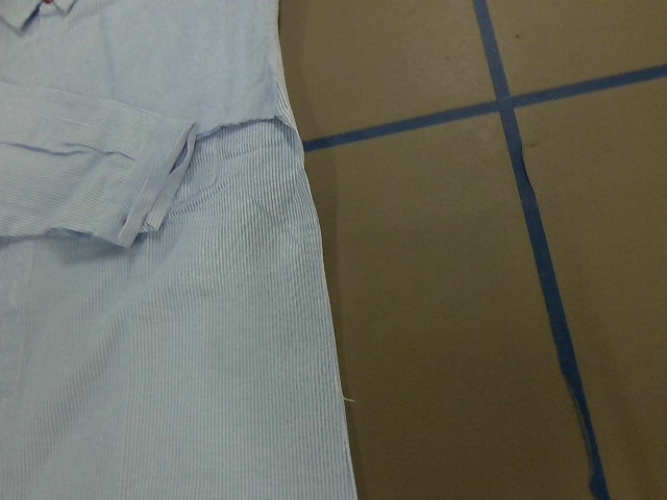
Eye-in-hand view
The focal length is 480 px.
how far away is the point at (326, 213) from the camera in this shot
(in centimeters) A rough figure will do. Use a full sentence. From the lens, the point at (326, 213) is about 36cm away.
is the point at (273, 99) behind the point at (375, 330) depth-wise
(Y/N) Y.
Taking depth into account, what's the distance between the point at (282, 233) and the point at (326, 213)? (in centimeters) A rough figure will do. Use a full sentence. The straight-line distance between the point at (282, 233) and the point at (326, 213) is 4cm.
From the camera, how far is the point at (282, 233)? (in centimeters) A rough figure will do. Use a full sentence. The distance between the lens and the point at (282, 233) is 36cm.
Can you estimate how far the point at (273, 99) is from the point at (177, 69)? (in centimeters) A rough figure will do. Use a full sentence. The vector from the point at (177, 69) to the point at (273, 99) has a length of 11cm.
